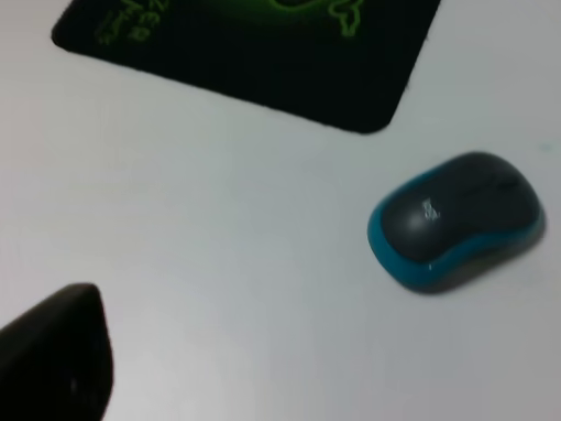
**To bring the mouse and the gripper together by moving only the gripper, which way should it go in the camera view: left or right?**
Right.

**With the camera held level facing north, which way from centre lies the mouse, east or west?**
East.

